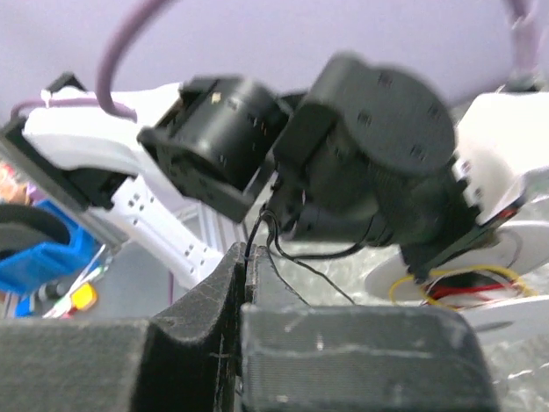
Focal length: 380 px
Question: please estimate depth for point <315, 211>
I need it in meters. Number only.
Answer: 0.222

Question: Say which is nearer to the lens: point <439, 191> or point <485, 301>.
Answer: point <439, 191>

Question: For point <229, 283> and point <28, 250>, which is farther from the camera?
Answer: point <28, 250>

